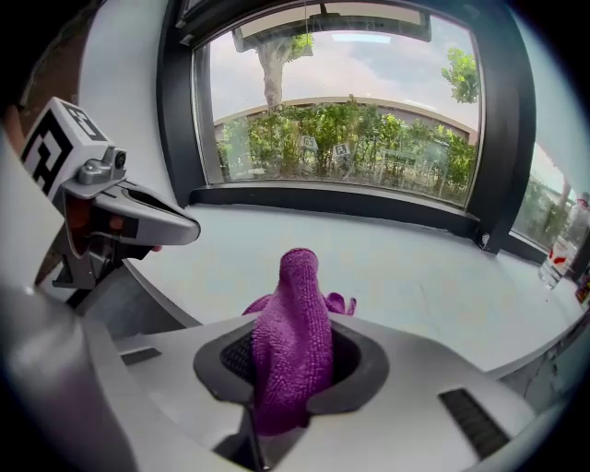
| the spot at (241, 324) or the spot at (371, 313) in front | The spot at (241, 324). |
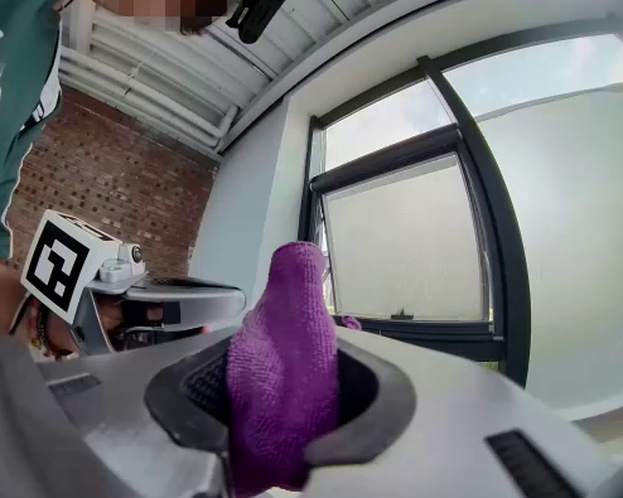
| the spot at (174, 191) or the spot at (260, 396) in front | The spot at (260, 396). |
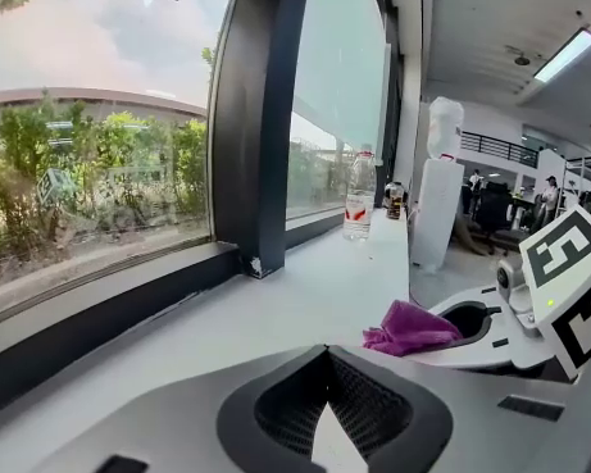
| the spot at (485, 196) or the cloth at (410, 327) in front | The cloth at (410, 327). |
